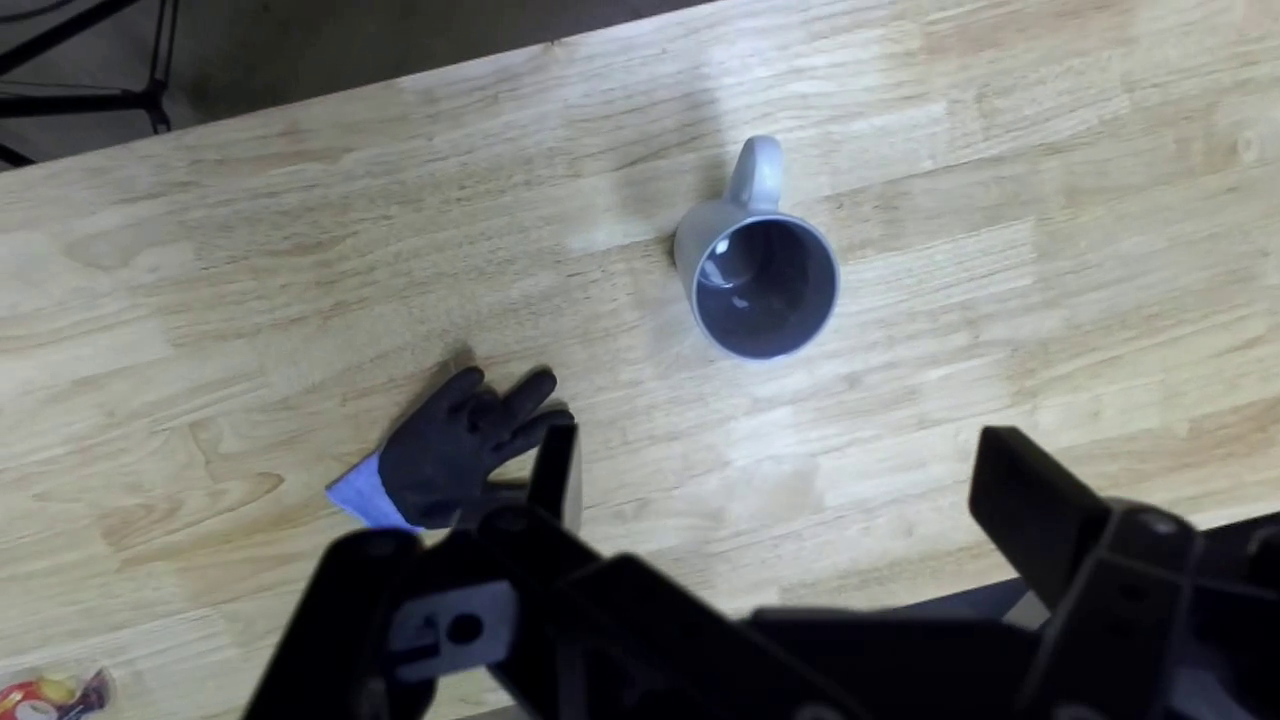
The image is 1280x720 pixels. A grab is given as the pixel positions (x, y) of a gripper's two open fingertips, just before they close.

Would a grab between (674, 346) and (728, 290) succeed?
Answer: Yes

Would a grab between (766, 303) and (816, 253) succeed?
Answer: No

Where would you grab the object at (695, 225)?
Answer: [[679, 312], [792, 201]]

